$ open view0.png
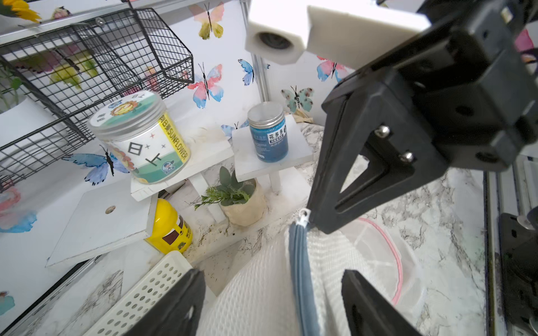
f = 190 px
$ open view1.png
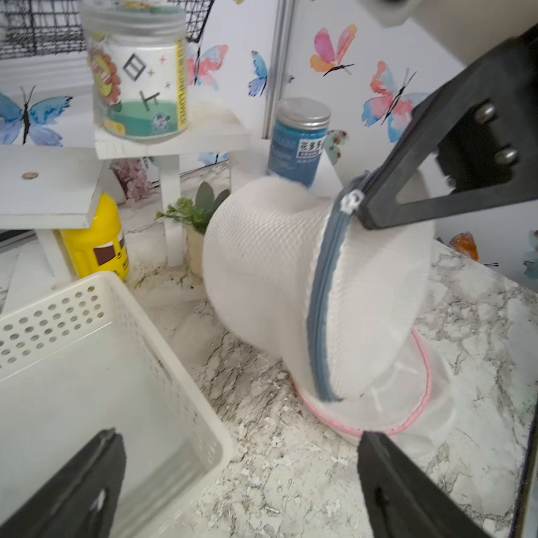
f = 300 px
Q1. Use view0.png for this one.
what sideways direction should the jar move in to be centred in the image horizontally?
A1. right

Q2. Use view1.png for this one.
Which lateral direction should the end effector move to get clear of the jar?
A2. right

